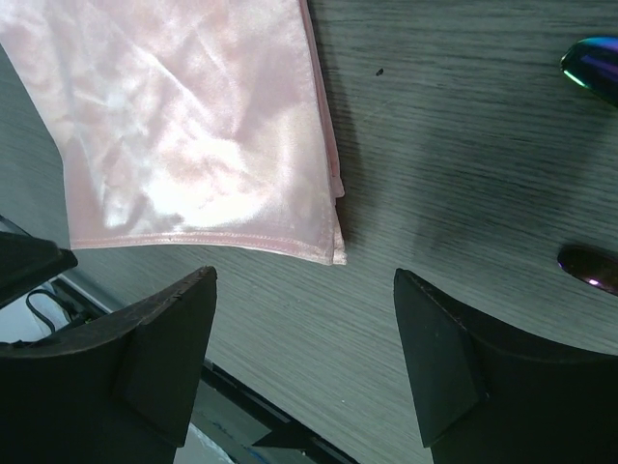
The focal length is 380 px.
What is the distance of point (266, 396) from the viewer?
0.976ft

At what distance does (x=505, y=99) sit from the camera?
0.374 ft

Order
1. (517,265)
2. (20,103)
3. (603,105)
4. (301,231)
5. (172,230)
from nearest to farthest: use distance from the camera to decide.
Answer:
(603,105), (517,265), (301,231), (172,230), (20,103)

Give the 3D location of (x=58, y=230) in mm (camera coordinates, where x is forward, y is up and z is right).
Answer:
(409, 1, -276)

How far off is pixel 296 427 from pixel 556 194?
0.270 meters

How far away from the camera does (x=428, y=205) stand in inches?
5.68

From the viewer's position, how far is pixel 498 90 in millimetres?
114

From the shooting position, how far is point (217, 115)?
0.609 ft

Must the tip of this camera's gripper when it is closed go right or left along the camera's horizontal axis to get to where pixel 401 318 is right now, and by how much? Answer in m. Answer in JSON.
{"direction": "right", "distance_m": 0.036}

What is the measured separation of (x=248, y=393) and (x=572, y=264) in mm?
282

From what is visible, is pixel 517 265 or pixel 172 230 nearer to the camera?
pixel 517 265

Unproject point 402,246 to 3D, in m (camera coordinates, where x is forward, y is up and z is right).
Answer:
(0.160, -0.007, 0.039)

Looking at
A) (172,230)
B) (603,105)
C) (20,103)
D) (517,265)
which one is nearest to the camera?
(603,105)

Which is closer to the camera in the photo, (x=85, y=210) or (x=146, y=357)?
(x=146, y=357)

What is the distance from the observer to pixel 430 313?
10.5 centimetres

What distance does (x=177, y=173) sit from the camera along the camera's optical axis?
0.739 feet

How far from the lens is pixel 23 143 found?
355mm

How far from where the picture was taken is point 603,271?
0.116m

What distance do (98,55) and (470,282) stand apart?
236 mm

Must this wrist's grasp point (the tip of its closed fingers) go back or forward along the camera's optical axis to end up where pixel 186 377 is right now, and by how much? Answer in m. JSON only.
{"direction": "back", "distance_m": 0.034}

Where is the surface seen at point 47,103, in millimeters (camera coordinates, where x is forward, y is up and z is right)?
(267, 91, -188)

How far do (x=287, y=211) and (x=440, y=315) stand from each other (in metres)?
0.104

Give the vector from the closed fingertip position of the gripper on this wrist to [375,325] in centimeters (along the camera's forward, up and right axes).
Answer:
(4.1, -2.9, 3.5)

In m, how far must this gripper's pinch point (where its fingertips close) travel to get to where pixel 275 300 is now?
0.087

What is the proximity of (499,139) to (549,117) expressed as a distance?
1.5 cm

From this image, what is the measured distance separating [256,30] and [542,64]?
103 millimetres
